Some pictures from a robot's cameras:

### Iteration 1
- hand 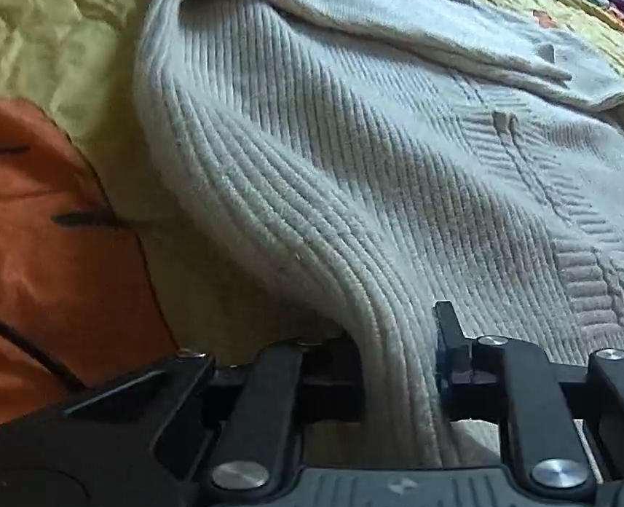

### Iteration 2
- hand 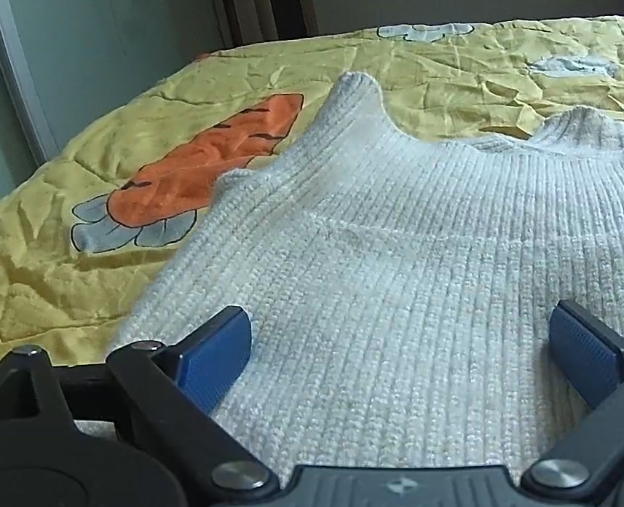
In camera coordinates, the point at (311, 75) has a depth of 19 inches.
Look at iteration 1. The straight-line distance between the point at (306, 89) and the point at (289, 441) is 9 inches.
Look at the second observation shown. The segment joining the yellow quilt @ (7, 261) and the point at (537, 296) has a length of 11 inches.
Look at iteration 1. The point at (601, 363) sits 3 inches from the camera.
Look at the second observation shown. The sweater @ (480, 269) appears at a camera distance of 7 inches.
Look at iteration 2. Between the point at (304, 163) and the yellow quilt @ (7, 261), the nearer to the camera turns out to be the point at (304, 163).
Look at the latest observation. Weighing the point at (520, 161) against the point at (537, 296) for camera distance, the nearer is the point at (537, 296).
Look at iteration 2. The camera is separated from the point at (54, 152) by 31 inches.
